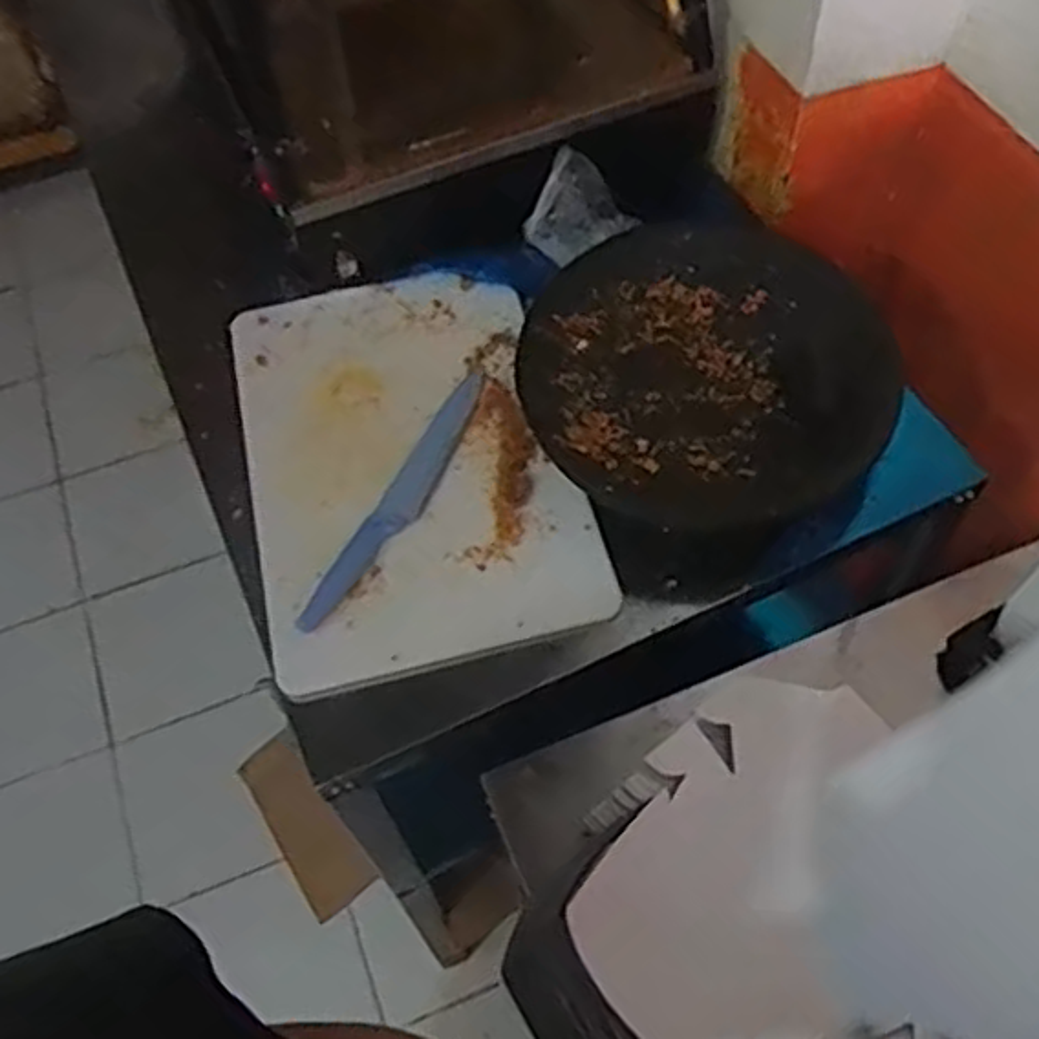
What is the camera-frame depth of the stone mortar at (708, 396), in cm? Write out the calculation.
Edges: (515, 377), (904, 377)
Real size parallel to the image plane ≈ 36.8 cm
Size in the image = 904 - 515 = 389 px
Focal length ≈ 1030 px
Depth = focal length * real size / size in the image = 1030 * 36.8 / 389 = 97.4 cm
